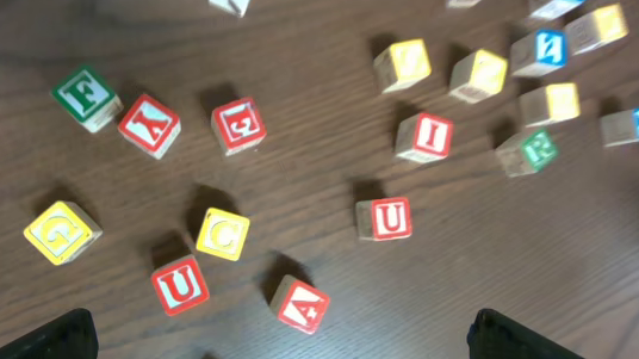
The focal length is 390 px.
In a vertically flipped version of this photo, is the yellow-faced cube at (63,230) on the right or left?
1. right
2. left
2. left
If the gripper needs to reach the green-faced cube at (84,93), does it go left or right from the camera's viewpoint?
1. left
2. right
1. left
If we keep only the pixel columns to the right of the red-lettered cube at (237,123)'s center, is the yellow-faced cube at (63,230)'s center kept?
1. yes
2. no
2. no
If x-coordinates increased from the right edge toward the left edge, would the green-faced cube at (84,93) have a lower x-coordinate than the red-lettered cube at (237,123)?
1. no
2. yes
1. no
